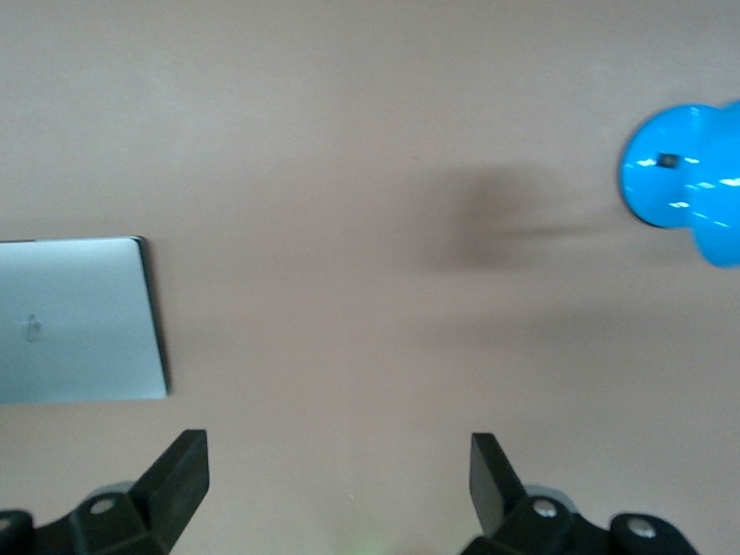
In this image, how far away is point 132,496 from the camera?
0.11 meters

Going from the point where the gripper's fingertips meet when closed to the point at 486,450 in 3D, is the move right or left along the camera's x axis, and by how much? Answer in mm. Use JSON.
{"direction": "right", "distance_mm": 45}

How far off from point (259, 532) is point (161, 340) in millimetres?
314

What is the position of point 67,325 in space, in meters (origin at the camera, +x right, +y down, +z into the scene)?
(-0.380, 0.057, 0.551)

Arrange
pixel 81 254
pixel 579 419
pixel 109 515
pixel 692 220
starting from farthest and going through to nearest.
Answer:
pixel 579 419, pixel 81 254, pixel 692 220, pixel 109 515

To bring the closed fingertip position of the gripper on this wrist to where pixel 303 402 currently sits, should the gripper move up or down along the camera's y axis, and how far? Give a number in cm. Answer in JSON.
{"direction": "down", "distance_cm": 10.4}

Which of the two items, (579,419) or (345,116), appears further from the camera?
(579,419)

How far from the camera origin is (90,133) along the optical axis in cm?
50.8

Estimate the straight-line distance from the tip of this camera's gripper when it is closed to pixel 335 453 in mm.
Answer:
483

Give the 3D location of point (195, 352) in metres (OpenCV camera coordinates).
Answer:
(-0.227, 0.093, 0.572)

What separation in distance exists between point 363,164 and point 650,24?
1.152 feet

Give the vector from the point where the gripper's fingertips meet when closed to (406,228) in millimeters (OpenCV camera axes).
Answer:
(51, -121, 375)

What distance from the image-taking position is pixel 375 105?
50.6cm

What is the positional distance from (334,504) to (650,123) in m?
0.63

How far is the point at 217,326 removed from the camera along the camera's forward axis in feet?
1.85

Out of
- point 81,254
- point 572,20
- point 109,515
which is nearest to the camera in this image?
point 109,515

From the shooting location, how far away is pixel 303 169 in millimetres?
521

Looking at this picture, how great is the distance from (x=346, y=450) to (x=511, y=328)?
27.6cm

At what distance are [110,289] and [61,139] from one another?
0.18 m

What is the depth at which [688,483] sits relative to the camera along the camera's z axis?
0.63m

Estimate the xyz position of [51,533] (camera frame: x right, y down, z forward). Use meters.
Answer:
(-0.073, 0.058, 0.101)

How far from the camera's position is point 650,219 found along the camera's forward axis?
0.53 meters

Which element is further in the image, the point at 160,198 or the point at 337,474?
the point at 337,474

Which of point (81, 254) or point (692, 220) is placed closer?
point (692, 220)

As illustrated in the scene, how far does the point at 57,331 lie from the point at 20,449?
19.2 centimetres

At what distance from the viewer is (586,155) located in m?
0.52

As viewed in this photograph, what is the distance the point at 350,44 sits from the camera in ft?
1.61
